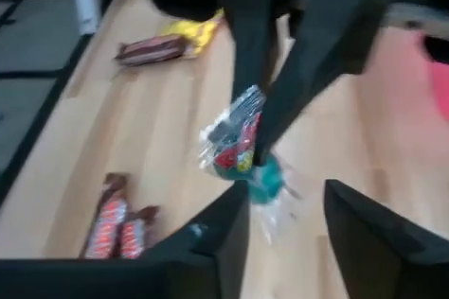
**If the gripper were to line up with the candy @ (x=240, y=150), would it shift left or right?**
Left, as far as I can tell.

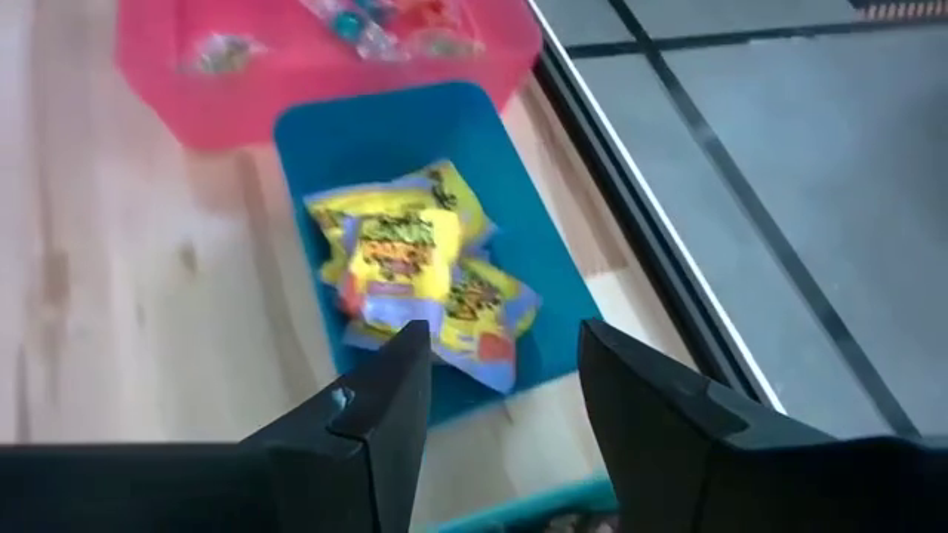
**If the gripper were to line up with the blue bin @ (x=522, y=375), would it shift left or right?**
Right, as far as I can tell.

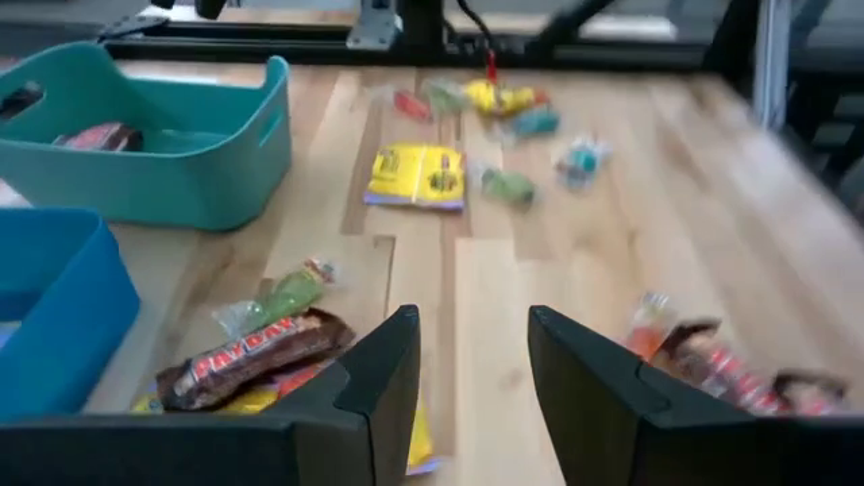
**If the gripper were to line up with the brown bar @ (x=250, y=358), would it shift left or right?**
Left, as far as I can tell.

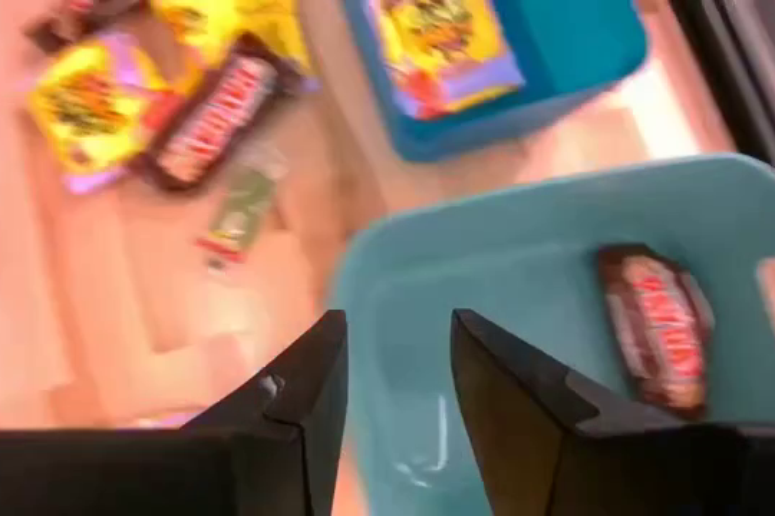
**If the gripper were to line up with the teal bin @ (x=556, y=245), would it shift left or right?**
Right, as far as I can tell.

